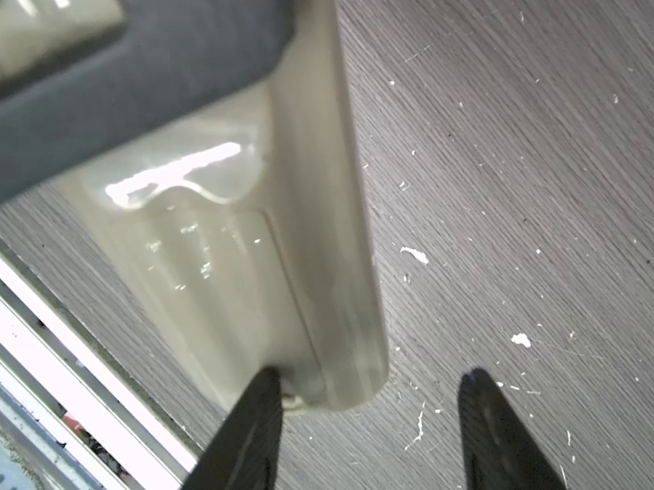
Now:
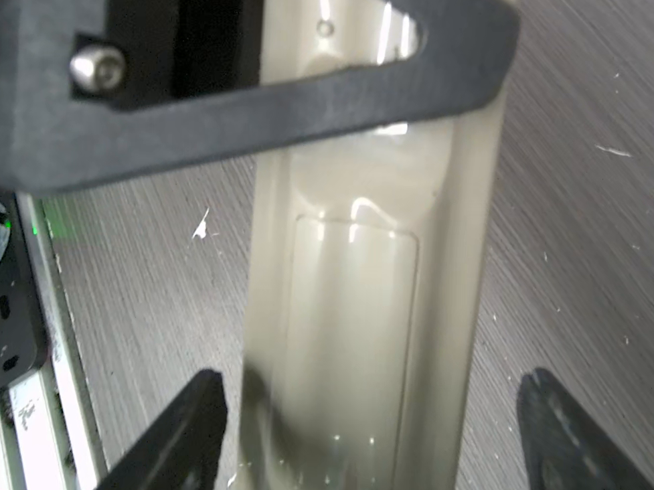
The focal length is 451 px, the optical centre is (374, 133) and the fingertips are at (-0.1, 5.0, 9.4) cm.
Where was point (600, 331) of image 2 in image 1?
[585, 95]
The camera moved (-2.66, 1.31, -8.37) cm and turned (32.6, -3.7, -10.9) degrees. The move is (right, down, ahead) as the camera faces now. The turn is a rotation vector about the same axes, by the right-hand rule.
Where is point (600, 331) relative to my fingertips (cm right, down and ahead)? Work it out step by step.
In image 1: (585, 95)
Lens distortion: small, but non-square pixels can throw off triangulation
Estimated depth ~ 27.2 cm
Right of the camera ~ 13.8 cm
Down from the camera ~ 11.2 cm
From the fingertips = (right, down, depth) - fingertips = (13.8, 11.2, 27.2) - (-0.1, 5.0, 9.4) = (13.9, 6.2, 17.8) cm
If I closed now, would that point be between the fingertips? no
